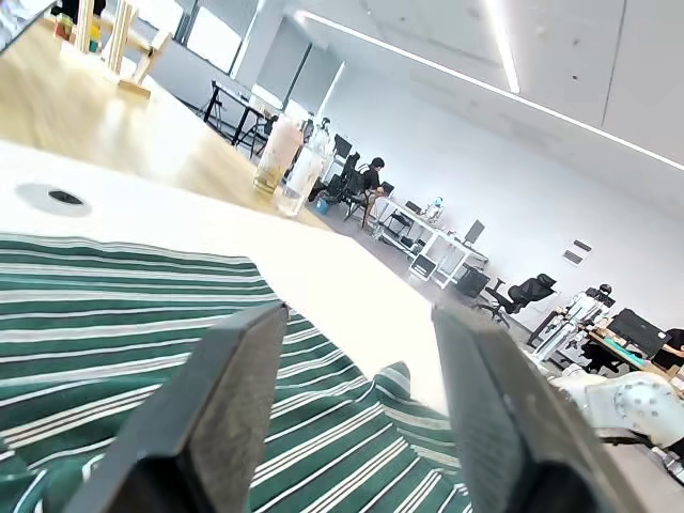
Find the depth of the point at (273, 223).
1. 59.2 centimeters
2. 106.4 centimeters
1
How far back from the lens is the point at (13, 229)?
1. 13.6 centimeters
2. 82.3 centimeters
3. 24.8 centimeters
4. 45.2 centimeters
3
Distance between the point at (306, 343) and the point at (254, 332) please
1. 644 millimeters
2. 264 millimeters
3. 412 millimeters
2
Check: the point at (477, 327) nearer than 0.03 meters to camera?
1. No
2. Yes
1
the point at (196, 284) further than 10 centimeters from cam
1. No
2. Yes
2
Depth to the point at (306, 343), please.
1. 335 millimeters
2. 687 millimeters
1
